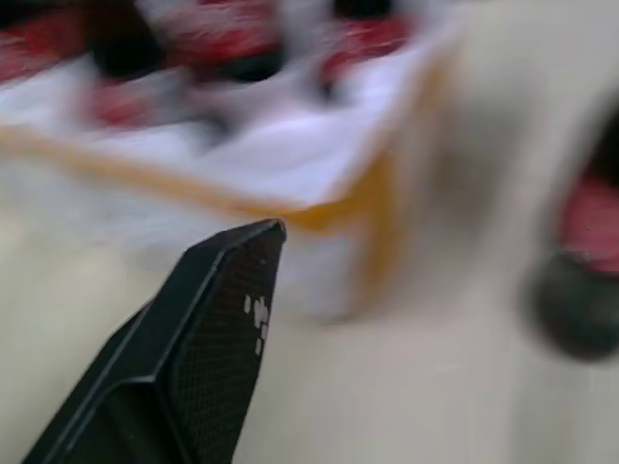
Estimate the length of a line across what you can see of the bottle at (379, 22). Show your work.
Physical size ≈ 3.9 cm
Edges: (332, 18), (408, 25)
Size in the image = √((408 - 332)² + (25 - 18)²) = 76 px
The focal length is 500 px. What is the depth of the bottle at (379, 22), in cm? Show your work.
Distance from the camera = focal length × physical size / size in the image = 500 × 3.9 / 76 = 25.7 cm
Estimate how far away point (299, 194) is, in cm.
18.5
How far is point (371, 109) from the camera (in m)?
0.23
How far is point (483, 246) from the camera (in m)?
0.29
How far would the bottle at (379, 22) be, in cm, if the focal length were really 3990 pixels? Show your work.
Distance from the camera = focal length × physical size / size in the image = 3990 × 3.9 / 76 = 204.8 cm
